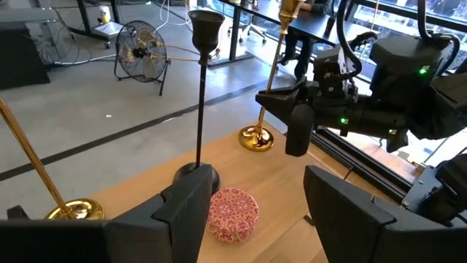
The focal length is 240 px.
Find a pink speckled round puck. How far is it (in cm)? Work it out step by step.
Location: (234, 212)
Endpoints: (230, 243), (237, 188)
Size in pixels = √((237 − 230)² + (243 − 188)²) = 55 px
True size ≈ 6.4 cm
Distance = focal length × true size / size in pixels = 240 × 6.4 / 55 = 27.9 cm
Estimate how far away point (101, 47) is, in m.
2.79
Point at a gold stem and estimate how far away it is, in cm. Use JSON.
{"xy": [10, 120], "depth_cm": 17.9}
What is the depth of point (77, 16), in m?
3.18
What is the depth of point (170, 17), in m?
4.03
